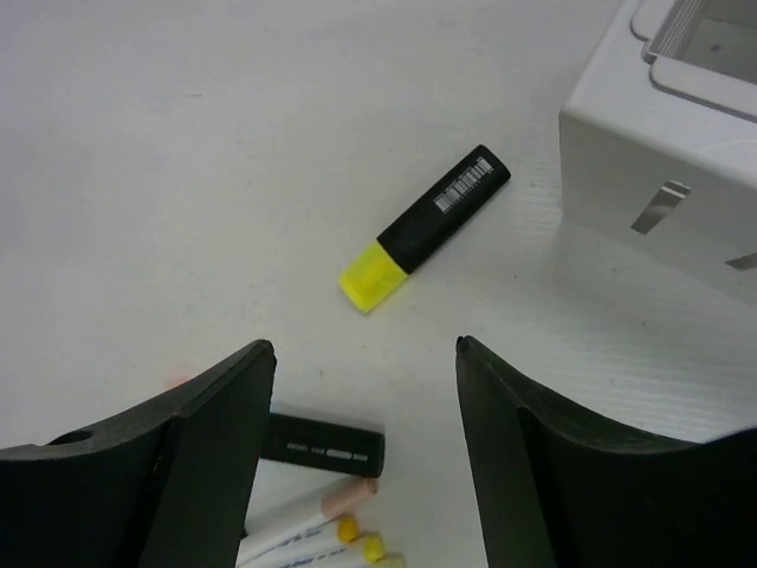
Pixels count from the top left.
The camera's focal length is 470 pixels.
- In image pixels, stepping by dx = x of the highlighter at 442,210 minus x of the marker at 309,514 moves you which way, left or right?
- right
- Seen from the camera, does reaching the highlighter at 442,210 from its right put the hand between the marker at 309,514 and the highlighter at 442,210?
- no
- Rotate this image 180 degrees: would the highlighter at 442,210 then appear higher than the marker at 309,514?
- no
